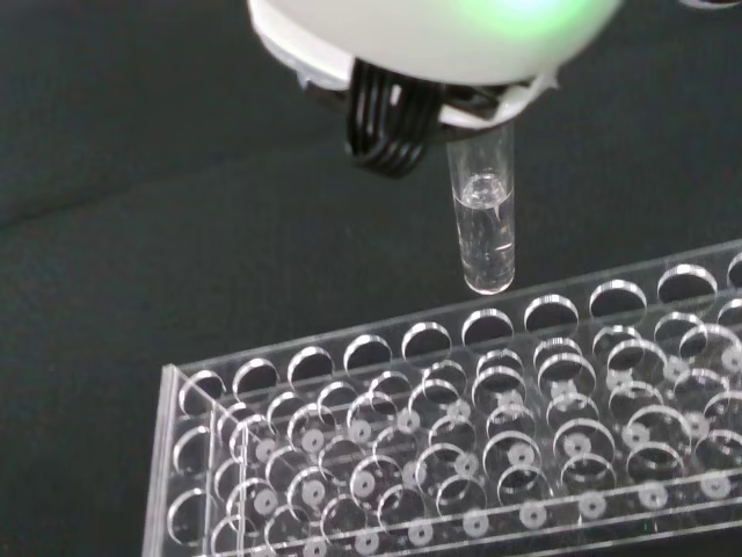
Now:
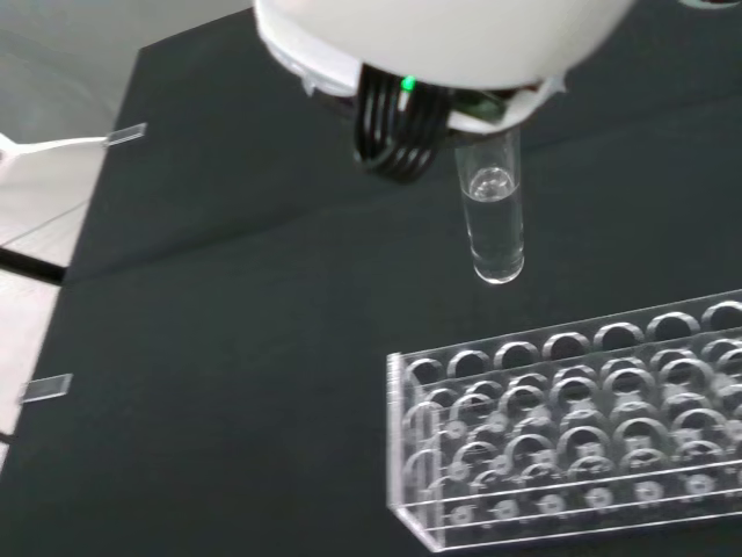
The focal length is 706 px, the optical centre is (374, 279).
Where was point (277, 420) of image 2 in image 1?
[60, 443]
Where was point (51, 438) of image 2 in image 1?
out of view
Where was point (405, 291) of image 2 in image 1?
[221, 285]
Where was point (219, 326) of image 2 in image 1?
[7, 329]
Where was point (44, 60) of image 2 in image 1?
out of view
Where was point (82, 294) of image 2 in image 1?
out of view
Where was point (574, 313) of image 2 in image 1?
[403, 309]
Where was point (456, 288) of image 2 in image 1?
[278, 280]
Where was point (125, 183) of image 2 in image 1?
out of view
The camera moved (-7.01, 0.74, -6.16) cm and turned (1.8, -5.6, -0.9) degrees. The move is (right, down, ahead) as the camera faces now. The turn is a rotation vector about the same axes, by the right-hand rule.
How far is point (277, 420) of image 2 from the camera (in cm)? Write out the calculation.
In image 1: (60, 443)
Lens distortion: small
Corrected for the turn = (60, 443) rotated by (-1.8, 5.6, 0.9) degrees = (135, 456)
Parallax in x = 135 - 277 = -142 px
Pixels from centre = 135 - 374 = -239 px
Depth = (focal length × move right - pixels from centre × move ahead) / parallax = (706 × (-7.01) - (-239) × (-6.16)) / (-142) = (-4949.06 - 1472.24) / (-142) = -6421.3 / (-142) = 45.2 cm
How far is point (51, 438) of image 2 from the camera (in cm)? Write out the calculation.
In image 1: out of view, so can't triangulate
Depth ≈ 52.1 cm
